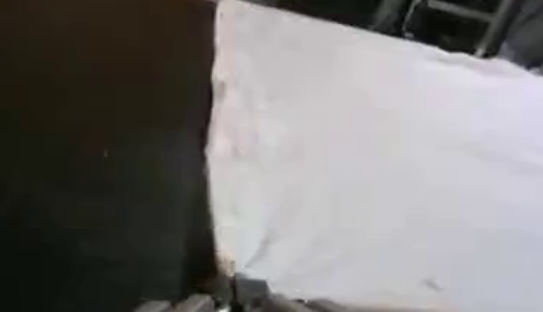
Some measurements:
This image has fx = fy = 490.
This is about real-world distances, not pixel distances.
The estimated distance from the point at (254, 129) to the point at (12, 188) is 172 millimeters.
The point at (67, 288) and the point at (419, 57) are 501 millimeters apart.
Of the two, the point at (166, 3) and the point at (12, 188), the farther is the point at (166, 3).
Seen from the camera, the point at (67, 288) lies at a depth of 202 millimeters.
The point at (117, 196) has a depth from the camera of 257 millimeters.
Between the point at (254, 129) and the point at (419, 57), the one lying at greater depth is the point at (419, 57).
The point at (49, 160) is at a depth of 266 millimeters.
